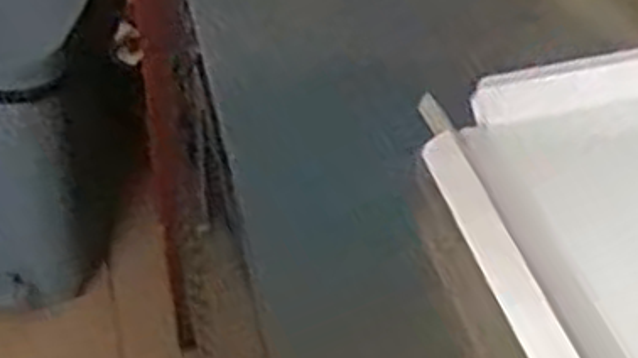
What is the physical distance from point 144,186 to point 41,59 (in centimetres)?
23.8

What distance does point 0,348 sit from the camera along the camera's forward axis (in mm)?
1618

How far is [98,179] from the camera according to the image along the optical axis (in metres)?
1.490

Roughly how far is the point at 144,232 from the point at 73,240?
0.106m

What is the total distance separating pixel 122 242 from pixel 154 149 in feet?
0.552

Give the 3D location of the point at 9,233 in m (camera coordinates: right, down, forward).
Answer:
(-0.421, 0.075, 1.536)

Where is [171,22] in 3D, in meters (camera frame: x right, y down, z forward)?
(-0.170, -0.180, 1.305)

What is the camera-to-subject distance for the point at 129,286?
155.5 cm

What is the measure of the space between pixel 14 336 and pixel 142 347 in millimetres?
195

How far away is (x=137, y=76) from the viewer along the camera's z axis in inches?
53.25

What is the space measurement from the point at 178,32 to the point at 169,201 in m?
0.270

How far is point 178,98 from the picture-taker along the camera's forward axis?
1378mm

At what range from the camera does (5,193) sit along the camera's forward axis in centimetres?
149.1

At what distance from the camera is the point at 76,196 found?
4.932ft

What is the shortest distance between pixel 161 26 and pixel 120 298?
43.1cm

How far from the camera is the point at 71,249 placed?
1562 millimetres

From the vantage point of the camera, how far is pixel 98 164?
1.473 metres

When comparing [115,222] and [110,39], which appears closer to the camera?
[110,39]

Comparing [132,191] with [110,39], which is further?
[132,191]

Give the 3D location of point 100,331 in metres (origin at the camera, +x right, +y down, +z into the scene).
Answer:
(-0.303, 0.212, 1.579)
